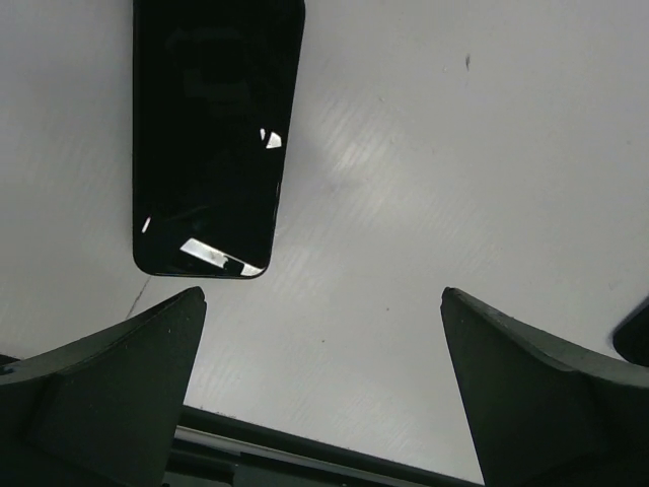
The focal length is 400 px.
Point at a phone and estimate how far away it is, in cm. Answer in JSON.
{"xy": [215, 61], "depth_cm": 17.5}
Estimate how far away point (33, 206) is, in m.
0.190
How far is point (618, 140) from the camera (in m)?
0.250
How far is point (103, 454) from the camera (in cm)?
8.3
